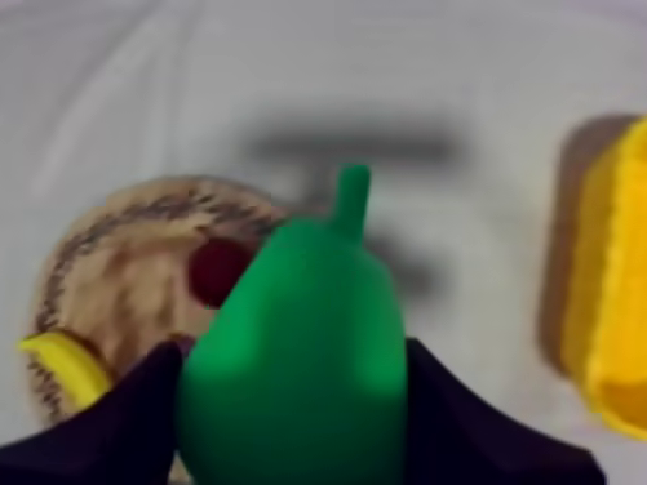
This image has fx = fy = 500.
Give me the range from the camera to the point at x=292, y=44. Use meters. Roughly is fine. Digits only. 0.39
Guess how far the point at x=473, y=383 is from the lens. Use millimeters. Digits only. 371
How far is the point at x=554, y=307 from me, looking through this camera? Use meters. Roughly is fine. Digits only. 0.37
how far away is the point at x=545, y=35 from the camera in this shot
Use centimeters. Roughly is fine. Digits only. 38
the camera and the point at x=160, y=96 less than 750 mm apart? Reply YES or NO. YES
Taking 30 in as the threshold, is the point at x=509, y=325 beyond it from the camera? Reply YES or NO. NO
